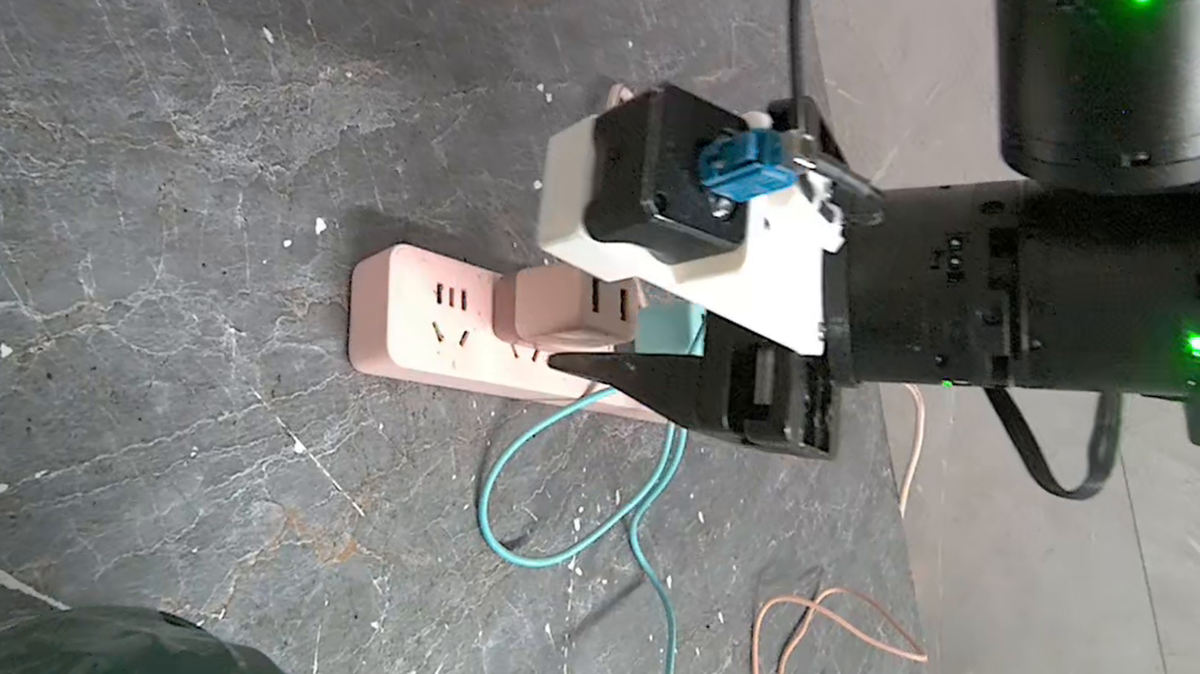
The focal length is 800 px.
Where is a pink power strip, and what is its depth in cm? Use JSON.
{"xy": [422, 334], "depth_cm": 29.7}
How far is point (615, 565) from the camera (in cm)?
40.4
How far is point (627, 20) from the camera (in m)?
0.51
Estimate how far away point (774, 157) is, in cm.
19.8
